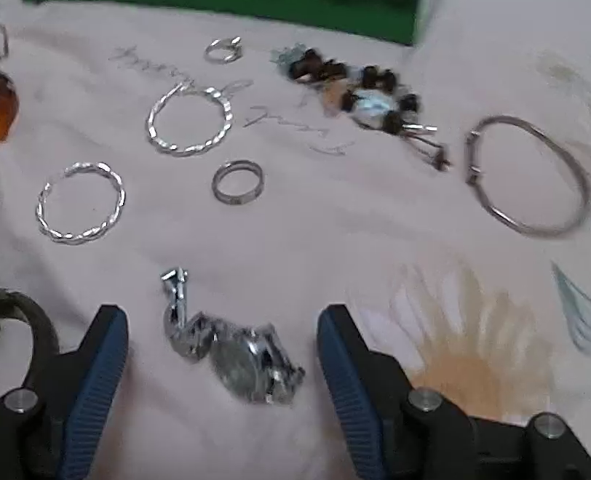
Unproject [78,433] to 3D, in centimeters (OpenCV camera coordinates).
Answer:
(-3.9, 3.8, 7.2)

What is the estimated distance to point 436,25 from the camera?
24.4 cm

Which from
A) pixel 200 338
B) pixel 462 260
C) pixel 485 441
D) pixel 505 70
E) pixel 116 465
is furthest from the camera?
pixel 505 70

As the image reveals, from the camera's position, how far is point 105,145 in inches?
7.04

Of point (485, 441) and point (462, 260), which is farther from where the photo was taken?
point (462, 260)

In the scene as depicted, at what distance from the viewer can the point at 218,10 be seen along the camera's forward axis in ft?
0.792

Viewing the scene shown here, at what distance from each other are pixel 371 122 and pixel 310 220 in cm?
5.9

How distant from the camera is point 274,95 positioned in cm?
19.9

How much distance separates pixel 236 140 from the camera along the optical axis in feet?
0.599

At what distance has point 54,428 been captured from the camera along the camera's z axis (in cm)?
6.8

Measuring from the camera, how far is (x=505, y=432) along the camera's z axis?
0.079 metres

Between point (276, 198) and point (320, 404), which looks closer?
point (320, 404)

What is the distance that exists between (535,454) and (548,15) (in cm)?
33.5

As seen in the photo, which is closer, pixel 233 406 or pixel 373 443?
pixel 373 443

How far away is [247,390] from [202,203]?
0.073 metres

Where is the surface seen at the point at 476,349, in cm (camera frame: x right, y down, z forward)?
(6.0, 3.6, 13.5)

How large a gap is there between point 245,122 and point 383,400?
13.8cm

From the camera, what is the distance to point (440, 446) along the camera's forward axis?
71 millimetres

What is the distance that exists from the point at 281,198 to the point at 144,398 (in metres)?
0.086

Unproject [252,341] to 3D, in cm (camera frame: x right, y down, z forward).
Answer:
(-1.2, 3.0, 13.1)

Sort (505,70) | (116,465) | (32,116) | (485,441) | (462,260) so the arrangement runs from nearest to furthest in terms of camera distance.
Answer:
(485,441) < (116,465) < (462,260) < (32,116) < (505,70)

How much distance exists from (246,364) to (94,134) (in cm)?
12.5

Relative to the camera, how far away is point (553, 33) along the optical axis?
25.9 centimetres
